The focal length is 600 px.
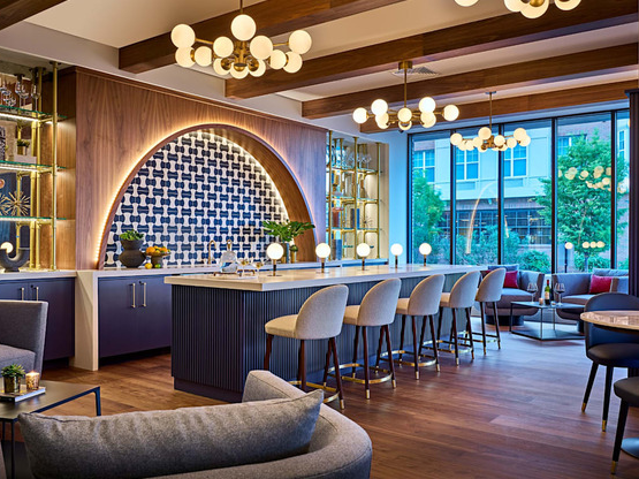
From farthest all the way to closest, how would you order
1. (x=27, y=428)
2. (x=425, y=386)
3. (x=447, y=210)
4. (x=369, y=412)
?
(x=447, y=210)
(x=425, y=386)
(x=369, y=412)
(x=27, y=428)

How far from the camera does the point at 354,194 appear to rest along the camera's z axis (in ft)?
32.3

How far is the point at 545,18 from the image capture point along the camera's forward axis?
487 centimetres

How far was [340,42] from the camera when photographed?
6.01 m

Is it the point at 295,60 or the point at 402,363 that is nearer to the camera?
the point at 295,60

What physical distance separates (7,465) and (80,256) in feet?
10.8

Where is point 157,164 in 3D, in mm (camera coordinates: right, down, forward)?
(-1822, -846, 6794)

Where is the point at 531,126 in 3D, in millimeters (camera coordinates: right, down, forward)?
(3293, -1762, 9389)

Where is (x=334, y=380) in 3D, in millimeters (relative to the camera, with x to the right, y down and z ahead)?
(127, 1193, 5113)

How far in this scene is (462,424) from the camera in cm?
398

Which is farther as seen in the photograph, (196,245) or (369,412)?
(196,245)

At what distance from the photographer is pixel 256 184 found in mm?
8276

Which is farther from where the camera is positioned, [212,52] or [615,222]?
[615,222]

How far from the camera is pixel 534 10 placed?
340 cm

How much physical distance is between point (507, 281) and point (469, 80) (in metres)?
3.24

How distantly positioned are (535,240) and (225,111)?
517 centimetres

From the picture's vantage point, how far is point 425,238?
1050 centimetres

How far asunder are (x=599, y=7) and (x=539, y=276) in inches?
186

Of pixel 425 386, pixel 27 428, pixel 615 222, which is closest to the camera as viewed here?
pixel 27 428

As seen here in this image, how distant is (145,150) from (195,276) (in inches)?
90.2

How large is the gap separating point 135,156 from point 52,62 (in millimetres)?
1175

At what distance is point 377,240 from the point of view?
10138 millimetres

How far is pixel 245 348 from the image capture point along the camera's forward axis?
172 inches
